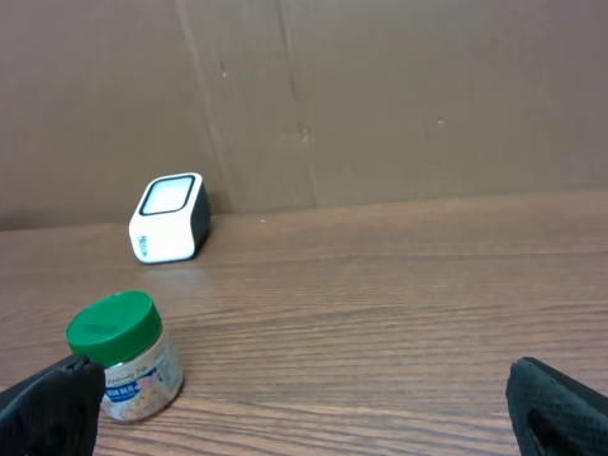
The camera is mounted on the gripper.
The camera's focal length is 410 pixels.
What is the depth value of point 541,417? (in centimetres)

8.0 centimetres.

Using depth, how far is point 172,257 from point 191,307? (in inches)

5.0 inches.

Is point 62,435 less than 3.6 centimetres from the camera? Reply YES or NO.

NO.

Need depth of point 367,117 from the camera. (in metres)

0.577 metres.

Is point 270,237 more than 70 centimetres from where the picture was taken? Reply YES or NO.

NO.

